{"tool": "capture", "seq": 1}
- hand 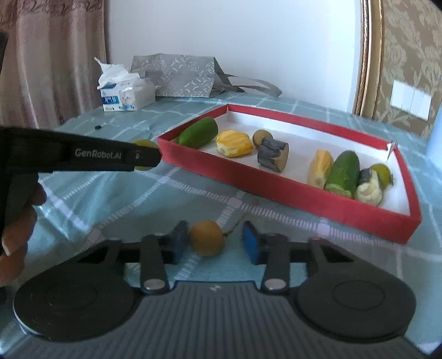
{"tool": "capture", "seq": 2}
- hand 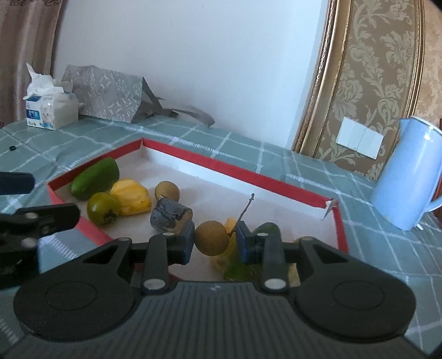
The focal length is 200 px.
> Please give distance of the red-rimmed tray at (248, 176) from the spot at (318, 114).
40.7 cm.
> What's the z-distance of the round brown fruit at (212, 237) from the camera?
12.6 cm.
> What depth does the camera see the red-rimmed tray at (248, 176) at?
28.8 cm.
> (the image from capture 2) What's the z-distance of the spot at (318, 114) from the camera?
53.8 cm.
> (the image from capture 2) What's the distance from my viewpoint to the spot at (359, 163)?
56.8 cm.
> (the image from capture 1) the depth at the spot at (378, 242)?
14.1 cm.
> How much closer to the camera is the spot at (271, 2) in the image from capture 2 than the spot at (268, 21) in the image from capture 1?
8.6 cm.
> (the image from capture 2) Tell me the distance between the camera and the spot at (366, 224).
29.0 cm.
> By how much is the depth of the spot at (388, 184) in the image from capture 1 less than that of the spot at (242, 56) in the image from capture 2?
42.9 cm.
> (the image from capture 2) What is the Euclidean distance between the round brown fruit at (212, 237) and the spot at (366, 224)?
32.5 cm.
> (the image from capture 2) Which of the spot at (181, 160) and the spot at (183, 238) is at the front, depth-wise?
The spot at (183, 238).
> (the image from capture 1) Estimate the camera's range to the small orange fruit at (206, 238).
12.6 cm.
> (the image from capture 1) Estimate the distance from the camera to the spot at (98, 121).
43.9 cm.
